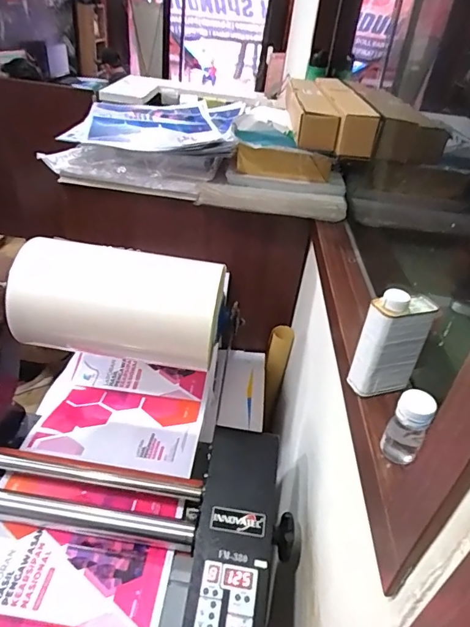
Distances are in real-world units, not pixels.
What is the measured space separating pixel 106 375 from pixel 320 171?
69.0 cm

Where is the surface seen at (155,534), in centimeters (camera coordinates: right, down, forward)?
(-12.7, 35.1, 69.0)

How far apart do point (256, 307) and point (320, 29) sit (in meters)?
1.009

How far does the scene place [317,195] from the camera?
968mm

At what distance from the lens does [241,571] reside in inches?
24.48

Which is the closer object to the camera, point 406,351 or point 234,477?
point 406,351

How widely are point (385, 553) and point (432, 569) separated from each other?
0.063 meters

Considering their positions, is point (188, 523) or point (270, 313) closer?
point (188, 523)

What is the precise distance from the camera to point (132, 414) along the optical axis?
942mm

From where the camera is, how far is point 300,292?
1.140 m

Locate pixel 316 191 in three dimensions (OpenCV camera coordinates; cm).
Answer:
(18.1, -27.3, 97.4)

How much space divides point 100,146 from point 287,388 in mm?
711

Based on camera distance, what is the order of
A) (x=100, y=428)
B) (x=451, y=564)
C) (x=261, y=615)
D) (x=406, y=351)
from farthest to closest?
(x=100, y=428) > (x=261, y=615) > (x=406, y=351) > (x=451, y=564)

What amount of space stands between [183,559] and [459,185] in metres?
0.941

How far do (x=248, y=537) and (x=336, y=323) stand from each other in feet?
1.147

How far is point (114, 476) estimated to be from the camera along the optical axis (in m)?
0.772

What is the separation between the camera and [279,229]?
1.040 meters

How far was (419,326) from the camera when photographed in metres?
0.475

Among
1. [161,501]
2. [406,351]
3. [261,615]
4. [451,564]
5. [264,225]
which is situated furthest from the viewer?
[264,225]

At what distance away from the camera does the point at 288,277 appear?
3.701 feet

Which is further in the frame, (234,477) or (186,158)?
(186,158)

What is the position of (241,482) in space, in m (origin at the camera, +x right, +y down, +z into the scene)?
(0.010, 0.268, 0.691)

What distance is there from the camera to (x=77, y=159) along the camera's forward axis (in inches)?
38.45
